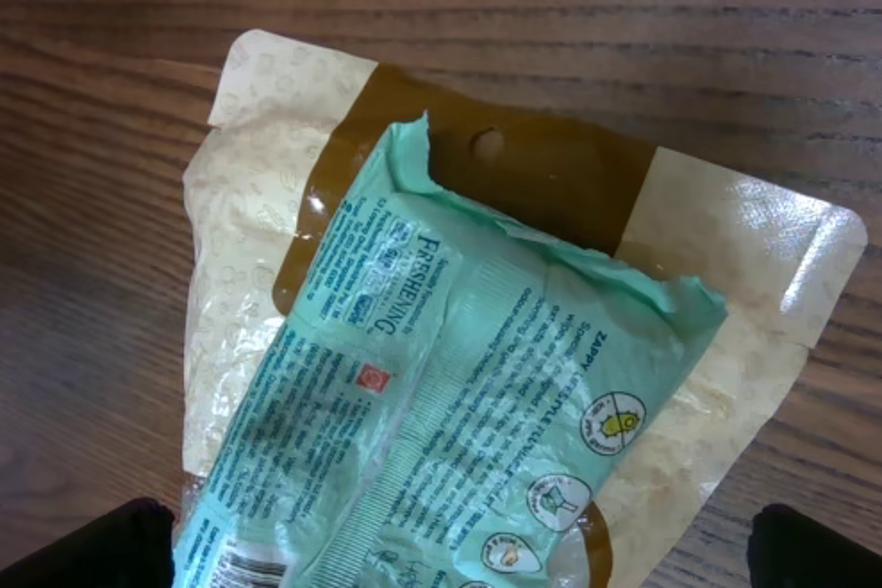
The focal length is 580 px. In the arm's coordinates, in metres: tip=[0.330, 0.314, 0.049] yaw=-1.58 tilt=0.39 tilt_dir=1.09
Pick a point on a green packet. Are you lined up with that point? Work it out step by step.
Green packet: pixel (481, 354)
Spot straight below the gripper: (506, 477)
Gap right in the image: about -0.005 m
Gap up in the image: about 0.024 m
Image right, in the arm's axes = (cos(yaw), sin(yaw)) = (cos(-1.58), sin(-1.58)) = (-0.009, -1.000)
Image up, in the arm's axes = (-sin(yaw), cos(yaw)) = (1.000, -0.009)
Move = gap right * image right + gap up * image up = -0.005 * (-0.009, -1.000) + 0.024 * (1.000, -0.009) = (0.024, 0.005) m
New position = tip + move = (0.330, 0.314) + (0.024, 0.005) = (0.354, 0.319) m
Length of the move = sqrt(0.024^2 + 0.005^2) = 0.025 m
Lined up (within 0.02 m)? 0.025 >= 0.02, so no
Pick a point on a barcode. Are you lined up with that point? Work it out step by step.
Barcode: pixel (247, 578)
Spot straight below the gripper: (506, 477)
Gap right in the image: about -0.051 m
Gap up in the image: about -0.025 m
Image right, in the arm's axes = (cos(yaw), sin(yaw)) = (cos(-1.58), sin(-1.58)) = (-0.009, -1.000)
Image up, in the arm's axes = (-sin(yaw), cos(yaw)) = (1.000, -0.009)
Move = gap right * image right + gap up * image up = -0.051 * (-0.009, -1.000) + (-0.025) * (1.000, -0.009) = (-0.025, 0.051) m
New position = tip + move = (0.330, 0.314) + (-0.025, 0.051) = (0.305, 0.365) m
Length of the move = sqrt((-0.025)^2 + 0.051^2) = 0.057 m
Lined up (within 0.02 m)? 0.057 >= 0.02, so no
